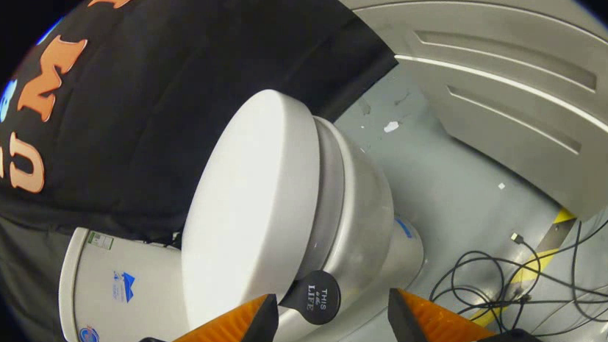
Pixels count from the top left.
Okay, the floor at (462, 187) versus the spot at pixel (244, 85): which one's closer to the camera?
1: the spot at pixel (244, 85)
2: the floor at (462, 187)
=> 2
What's the length of the vector from the black cloth wall at (184, 76) to the floor at (462, 187)?
1: 2054 mm
2: 943 mm
=> 2
I'd like to know the distance between the spot at pixel (507, 176) and the spot at pixel (385, 120).
1: 748 mm
2: 126 mm
3: 228 mm
4: 413 mm
=> 4
Tell me the distance from the viewpoint to the black cloth wall at (184, 76).
1: 727 mm
2: 2343 mm
3: 1305 mm
4: 405 mm
=> 1
What's the distance to the spot at pixel (385, 120) from the camera position?
1: 709 mm
2: 1420 mm
3: 2842 mm
4: 354 mm
=> 1
